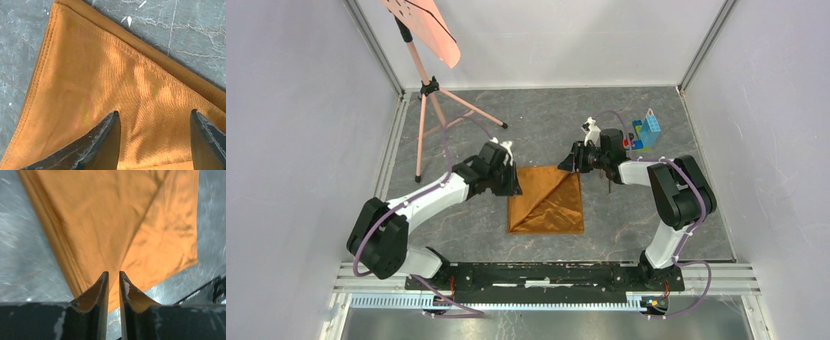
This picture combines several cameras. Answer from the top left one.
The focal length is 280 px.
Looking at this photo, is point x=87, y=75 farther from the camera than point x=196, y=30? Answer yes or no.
Yes
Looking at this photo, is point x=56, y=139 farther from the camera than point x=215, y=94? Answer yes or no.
Yes
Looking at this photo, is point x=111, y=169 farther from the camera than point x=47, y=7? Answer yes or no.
No
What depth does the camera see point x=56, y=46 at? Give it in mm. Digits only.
272
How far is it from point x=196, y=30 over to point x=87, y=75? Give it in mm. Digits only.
108
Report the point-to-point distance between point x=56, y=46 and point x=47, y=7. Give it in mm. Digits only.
66
